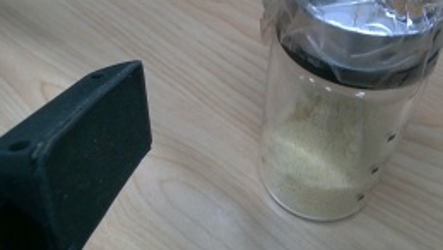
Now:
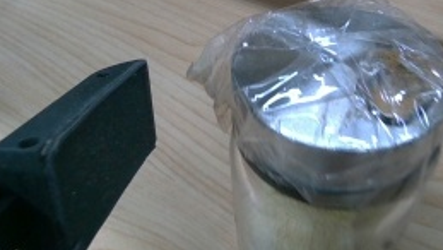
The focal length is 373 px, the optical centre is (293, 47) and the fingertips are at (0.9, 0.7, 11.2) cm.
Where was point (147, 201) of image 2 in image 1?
[180, 121]
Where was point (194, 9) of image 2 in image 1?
out of view
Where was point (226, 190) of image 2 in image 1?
[247, 118]
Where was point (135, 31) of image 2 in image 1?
out of view
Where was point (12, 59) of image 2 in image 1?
out of view
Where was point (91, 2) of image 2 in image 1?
out of view
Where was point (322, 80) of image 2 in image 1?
out of view
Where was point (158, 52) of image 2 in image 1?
[186, 4]
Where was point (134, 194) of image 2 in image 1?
[168, 114]
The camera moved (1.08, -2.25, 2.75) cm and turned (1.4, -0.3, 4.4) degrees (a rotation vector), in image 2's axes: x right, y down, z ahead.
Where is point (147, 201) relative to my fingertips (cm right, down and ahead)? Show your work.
Same point in image 1: (180, 121)
Lens distortion: small
With the camera's turn undone = (180, 121) rotated by (-1.4, 0.3, -4.4) degrees = (188, 139)
Disparity in y = 139 - 201 = -62 px
Pixels from centre = 139 - 47 = 92 px
Depth = (focal length × move down - pixels from centre × move ahead) / disparity = (373 × (-2.25) - 92 × 2.75) / (-62) = (-839.25 - 253) / (-62) = -1092.25 / (-62) = 17.6 cm
Right of the camera = (x - centre x) × depth / focal length = (147 - 293) × 17.6 / 373 = -6.9 cm
Down from the camera = (y - centre y) × depth / focal length = (201 - 47) × 17.6 / 373 = 7.3 cm
From the fingertips = (right, down, depth) - fingertips = (-6.9, 7.3, 17.6) - (0.9, 0.7, 11.2) = (-7.8, 6.6, 6.4) cm
Would the fingertips close on that exact spot? no
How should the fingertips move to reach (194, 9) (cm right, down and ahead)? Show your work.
Same point in image 1: out of view, so can't triangulate
Depth ≈ 29.6 cm
Right of the camera = (x - centre x) × depth / focal length = (194 - 293) × 29.6 / 373 = -7.9 cm
Down from the camera = (y - centre y) × depth / focal length = (9 - 47) × 29.6 / 373 = -3.0 cm
From the fingertips = (right, down, depth) - fingertips = (-7.9, -3.0, 29.6) - (0.9, 0.7, 11.2) = (-8.8, -3.7, 18.4) cm
Would the fingertips close on that exact spot? no
